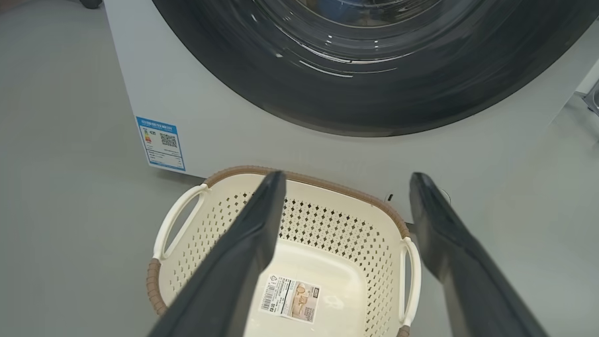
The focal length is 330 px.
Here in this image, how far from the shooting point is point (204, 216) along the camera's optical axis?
46.1cm

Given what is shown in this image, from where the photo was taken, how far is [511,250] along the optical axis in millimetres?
582

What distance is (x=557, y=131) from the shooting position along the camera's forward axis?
88.8 centimetres

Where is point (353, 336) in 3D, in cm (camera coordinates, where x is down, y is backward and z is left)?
(22.5, -45.2, -7.4)

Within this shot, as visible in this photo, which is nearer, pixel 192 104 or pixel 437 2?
pixel 437 2

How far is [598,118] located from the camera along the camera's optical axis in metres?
0.979

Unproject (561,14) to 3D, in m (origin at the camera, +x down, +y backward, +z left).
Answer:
(-0.141, -0.251, -0.240)

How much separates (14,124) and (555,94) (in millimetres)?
932

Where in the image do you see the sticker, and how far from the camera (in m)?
(288, 299), 0.485 m

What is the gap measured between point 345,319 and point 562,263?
452 millimetres

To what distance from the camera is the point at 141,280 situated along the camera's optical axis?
0.502m

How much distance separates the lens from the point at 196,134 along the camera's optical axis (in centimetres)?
52.4

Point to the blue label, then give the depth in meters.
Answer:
(160, 144), 0.564 meters

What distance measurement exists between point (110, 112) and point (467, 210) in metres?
0.745

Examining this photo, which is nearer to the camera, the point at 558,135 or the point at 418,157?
the point at 418,157

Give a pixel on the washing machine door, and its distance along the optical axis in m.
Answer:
(187, 36), 0.374 m

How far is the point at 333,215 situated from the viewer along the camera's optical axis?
490 mm

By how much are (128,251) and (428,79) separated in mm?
493

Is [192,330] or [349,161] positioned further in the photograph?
[349,161]

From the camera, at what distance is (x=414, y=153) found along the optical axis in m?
0.449
